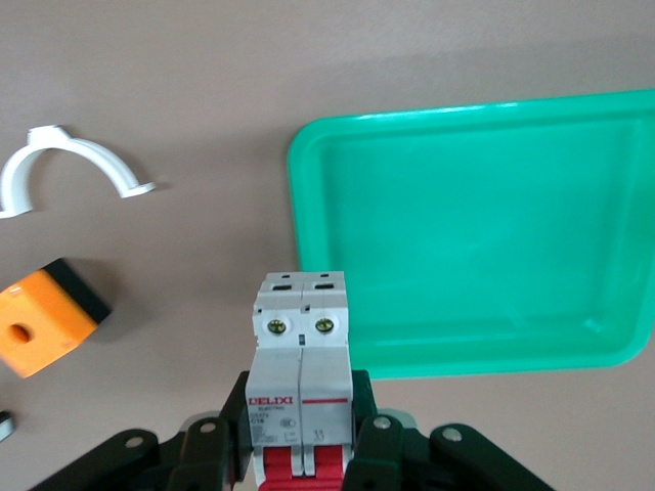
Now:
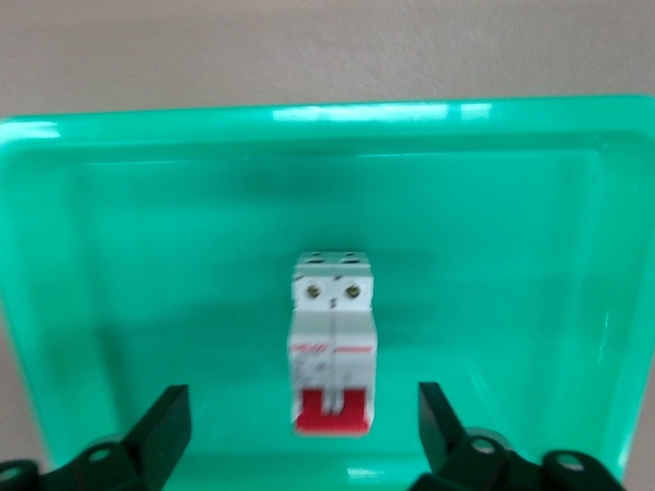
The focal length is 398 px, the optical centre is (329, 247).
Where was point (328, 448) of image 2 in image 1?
[468, 315]
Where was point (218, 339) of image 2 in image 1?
[407, 245]
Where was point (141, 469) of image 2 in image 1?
on the gripper
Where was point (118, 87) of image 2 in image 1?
[365, 97]
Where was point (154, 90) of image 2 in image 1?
[385, 97]
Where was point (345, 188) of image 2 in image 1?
[491, 149]
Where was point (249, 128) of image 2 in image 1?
[451, 117]
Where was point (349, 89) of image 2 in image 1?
[498, 91]
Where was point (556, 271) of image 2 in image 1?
[616, 193]
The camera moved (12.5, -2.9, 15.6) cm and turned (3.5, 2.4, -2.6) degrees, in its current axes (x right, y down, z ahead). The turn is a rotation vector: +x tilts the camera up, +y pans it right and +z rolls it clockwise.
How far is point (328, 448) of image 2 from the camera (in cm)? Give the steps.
In image 1: (468, 315)
Lens distortion: small
Corrected for the turn = (468, 315) rotated by (-3.5, -2.4, 2.6) degrees = (447, 345)
Shift in x = 447 - 328 = 119 px
Pixels from centre = 447 - 329 = 118 px
Depth = (focal length × move right - pixels from centre × move ahead) / shift = (398 × 12.5 - 118 × 15.6) / 119 = (4975 - 1840.8) / 119 = 3134.2 / 119 = 26.3 cm
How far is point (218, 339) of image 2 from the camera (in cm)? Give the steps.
In image 1: (407, 245)
Lens distortion: small
Corrected for the turn = (407, 245) rotated by (-3.5, -2.4, 2.6) degrees = (389, 272)
Shift in x = 389 - 218 = 171 px
Pixels from centre = 389 - 329 = 60 px
Depth = (focal length × move right - pixels from centre × move ahead) / shift = (398 × 12.5 - 60 × 15.6) / 171 = (4975 - 936) / 171 = 4039 / 171 = 23.6 cm
